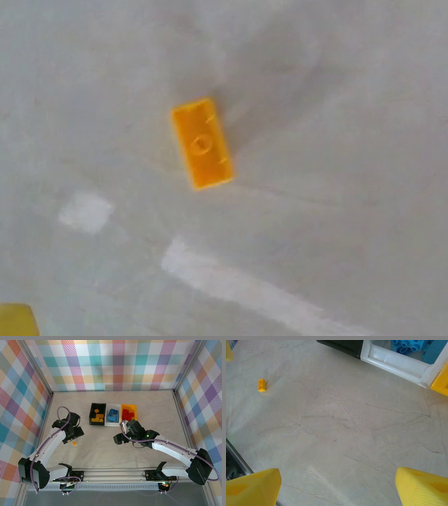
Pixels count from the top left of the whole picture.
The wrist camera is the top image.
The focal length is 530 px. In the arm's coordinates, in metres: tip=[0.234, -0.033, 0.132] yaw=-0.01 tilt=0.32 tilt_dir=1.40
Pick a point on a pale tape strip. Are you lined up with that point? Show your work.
Pale tape strip: pixel (308, 322)
Going straight down, the gripper lands at: (258, 177)
Gap right in the picture ≈ 0.020 m
Gap up in the picture ≈ -0.063 m
Picture right, in the arm's axes = (cos(yaw), sin(yaw)) = (cos(-0.01), sin(-0.01)) = (1.000, -0.010)
Picture up, in the arm's axes = (-sin(yaw), cos(yaw)) = (0.010, 1.000)
Move = gap right · picture right + gap up · picture up = 0.020 · (1.000, -0.010) + (-0.063) · (0.010, 1.000) = (0.019, -0.063) m
Goal = tip + move = (0.234, -0.033) + (0.019, -0.063) = (0.253, -0.096) m
Length of the move = √(0.019² + (-0.063)²) = 0.066 m
Lined up (within 0.02 m)? 0.066 ≥ 0.02, so no
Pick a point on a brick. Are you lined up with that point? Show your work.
Brick: pixel (202, 144)
Going straight down, the gripper lands at: (258, 177)
Gap right in the picture ≈ -0.021 m
Gap up in the picture ≈ 0.016 m
Picture right, in the arm's axes = (cos(yaw), sin(yaw)) = (cos(-0.01), sin(-0.01)) = (1.000, -0.010)
Picture up, in the arm's axes = (-sin(yaw), cos(yaw)) = (0.010, 1.000)
Move = gap right · picture right + gap up · picture up = -0.021 · (1.000, -0.010) + 0.016 · (0.010, 1.000) = (-0.021, 0.016) m
Goal = tip + move = (0.234, -0.033) + (-0.021, 0.016) = (0.213, -0.017) m
Length of the move = √((-0.021)² + 0.016²) = 0.026 m
Lined up (within 0.02 m)? 0.026 ≥ 0.02, so no
